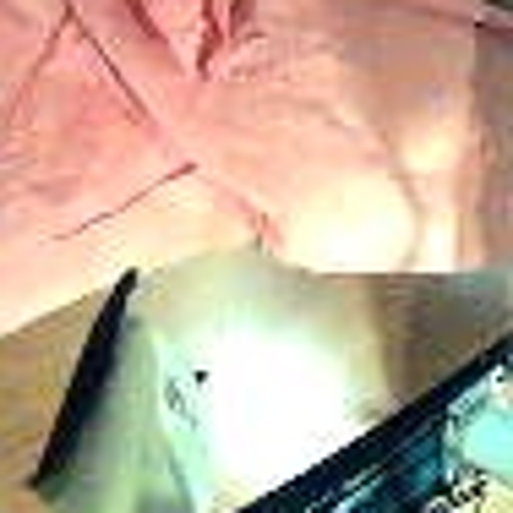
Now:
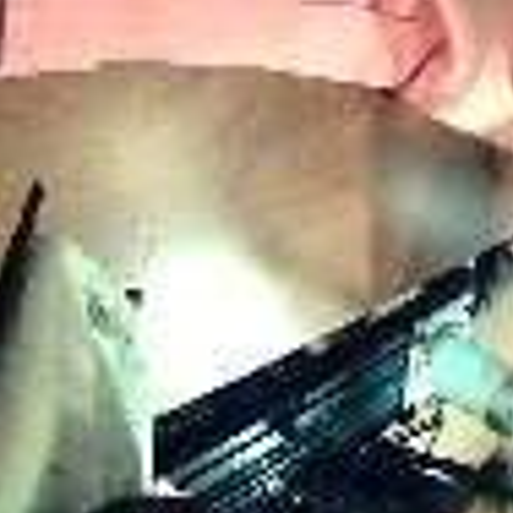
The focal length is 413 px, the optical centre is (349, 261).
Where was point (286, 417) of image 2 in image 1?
[328, 505]
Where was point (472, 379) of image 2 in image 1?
[508, 449]
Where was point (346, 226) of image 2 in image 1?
[364, 345]
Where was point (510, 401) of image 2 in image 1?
out of view
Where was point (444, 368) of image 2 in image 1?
[481, 441]
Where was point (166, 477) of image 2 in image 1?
out of view
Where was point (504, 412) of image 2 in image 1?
out of view
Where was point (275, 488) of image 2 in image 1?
out of view
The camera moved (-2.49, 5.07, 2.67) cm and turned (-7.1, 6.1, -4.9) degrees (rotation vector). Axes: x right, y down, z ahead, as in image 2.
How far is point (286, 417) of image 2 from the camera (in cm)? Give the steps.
Same point in image 1: (328, 505)
Lens distortion: too large to triangulate
Depth by eye: about 42.7 cm
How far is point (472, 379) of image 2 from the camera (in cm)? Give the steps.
Same point in image 1: (508, 449)
Lens distortion: too large to triangulate
Depth by eye: about 52.6 cm
